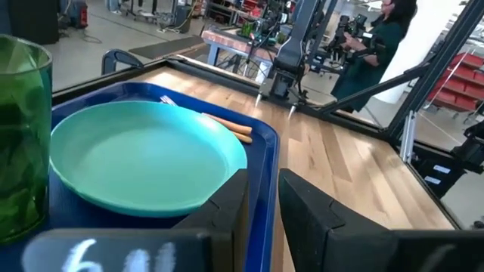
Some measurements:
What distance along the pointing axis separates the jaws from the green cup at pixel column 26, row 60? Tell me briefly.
Estimated 10.6 centimeters.

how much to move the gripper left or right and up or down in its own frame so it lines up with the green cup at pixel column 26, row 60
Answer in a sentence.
It's 18.4 centimeters to the left and 4.8 centimeters up in the gripper's frame.

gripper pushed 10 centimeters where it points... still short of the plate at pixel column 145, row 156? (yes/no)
Yes.

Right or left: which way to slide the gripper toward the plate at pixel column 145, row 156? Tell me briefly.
It's left for the plate at pixel column 145, row 156.

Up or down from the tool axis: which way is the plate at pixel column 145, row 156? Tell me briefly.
You'd move down.

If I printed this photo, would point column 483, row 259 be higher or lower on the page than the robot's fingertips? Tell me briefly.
In the photo, point column 483, row 259 appears lower than the robot's fingertips.

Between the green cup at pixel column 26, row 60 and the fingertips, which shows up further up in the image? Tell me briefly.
In the image, the green cup at pixel column 26, row 60 appears further up.

